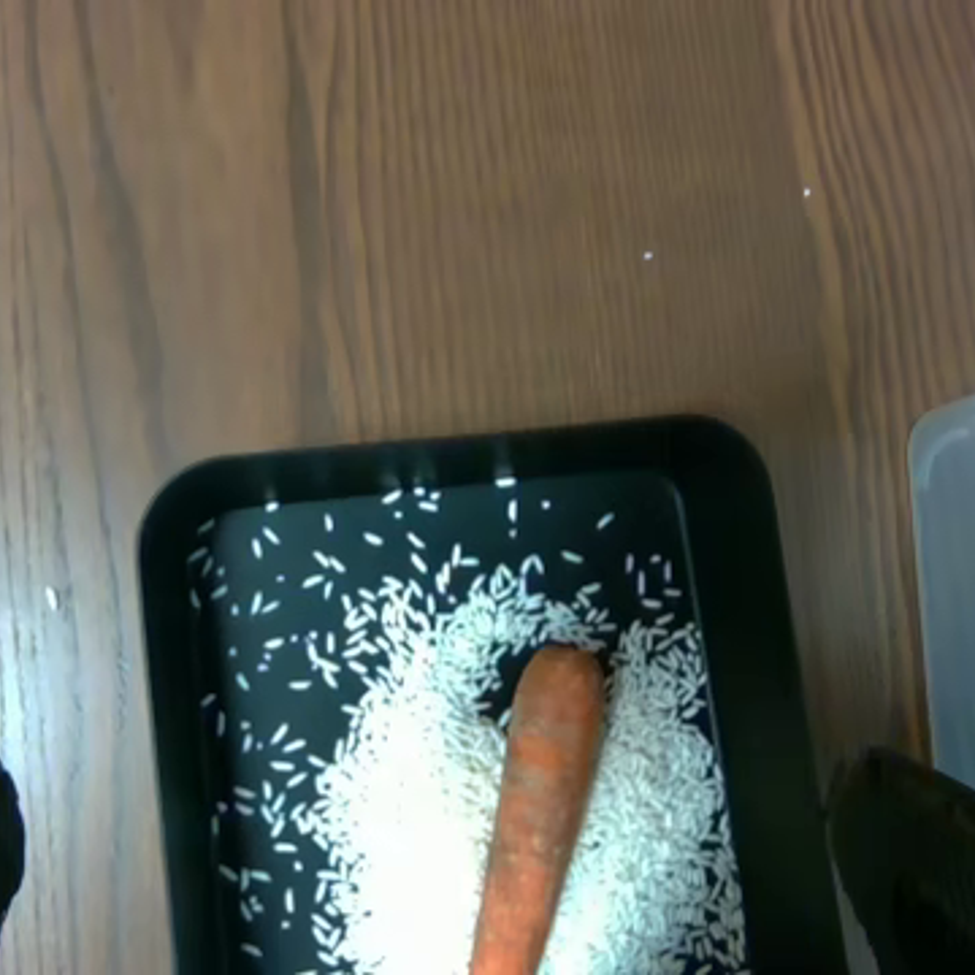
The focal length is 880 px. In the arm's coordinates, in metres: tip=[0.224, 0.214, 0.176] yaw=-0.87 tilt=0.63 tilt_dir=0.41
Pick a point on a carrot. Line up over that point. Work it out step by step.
Carrot: pixel (543, 797)
Where the gripper would land: (296, 679)
Gap right in the image ~ 0.072 m
Gap up in the image ~ -0.033 m
Image right, in the arm's axes = (cos(yaw), sin(yaw)) = (cos(-0.87), sin(-0.87)) = (0.645, -0.764)
Image up, in the arm's axes = (-sin(yaw), cos(yaw)) = (0.764, 0.645)
Move = gap right * image right + gap up * image up = 0.072 * (0.645, -0.764) + (-0.033) * (0.764, 0.645) = (0.021, -0.076) m
Target = tip + move = (0.224, 0.214) + (0.021, -0.076) = (0.245, 0.138) m
Length of the move = sqrt(0.021**2 + (-0.076)**2) = 0.079 m
Lined up before the move (within 0.02 m)? 0.079 >= 0.02, so no
